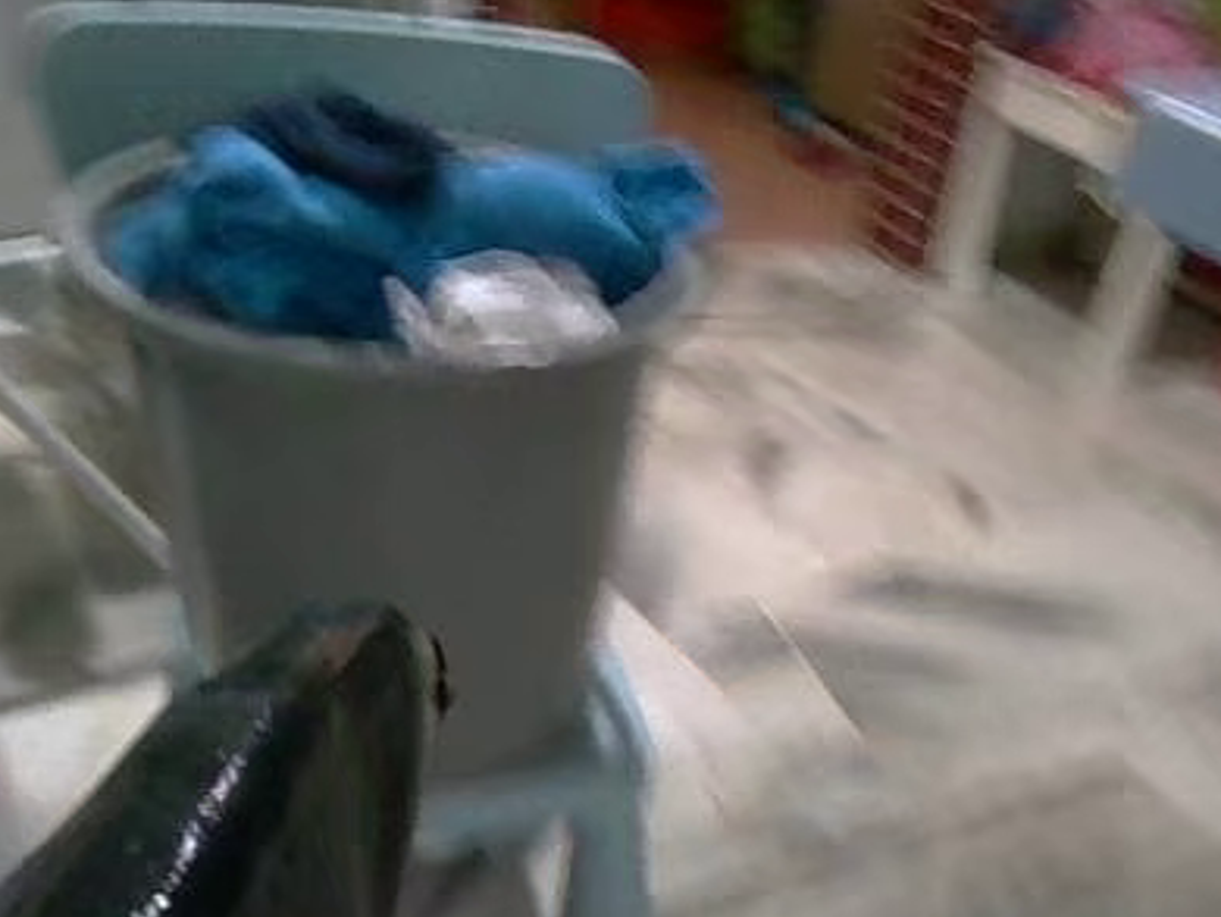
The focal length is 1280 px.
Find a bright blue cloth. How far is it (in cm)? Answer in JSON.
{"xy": [255, 239], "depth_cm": 52.8}
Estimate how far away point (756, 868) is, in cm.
108.6
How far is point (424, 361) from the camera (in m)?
0.526
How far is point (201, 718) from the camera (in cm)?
7.3
